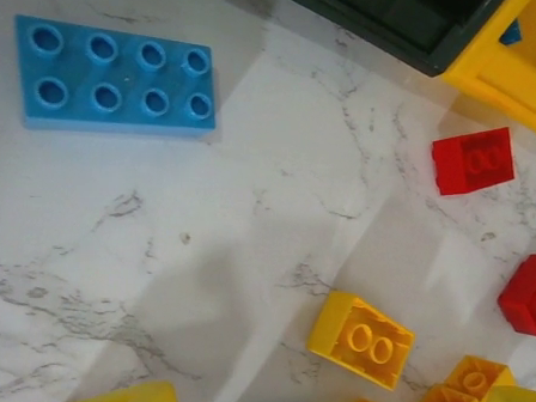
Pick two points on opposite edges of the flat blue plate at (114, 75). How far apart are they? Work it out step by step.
True size ~ 6.3 cm
Opposite edges: (19, 71), (213, 82)
Size in pixels = sqrt((213 - 19)**2 + (82 - 71)**2) = 194 px
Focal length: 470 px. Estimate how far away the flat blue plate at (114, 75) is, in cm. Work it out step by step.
Distance from the camera = focal length * true size / size in pixels = 470 * 6.3 / 194 = 15.3 cm
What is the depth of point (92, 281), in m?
0.177
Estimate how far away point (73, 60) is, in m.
0.151
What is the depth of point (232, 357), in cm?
21.1
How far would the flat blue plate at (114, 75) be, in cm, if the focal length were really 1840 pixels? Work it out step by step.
Distance from the camera = focal length * true size / size in pixels = 1840 * 6.3 / 194 = 59.8 cm
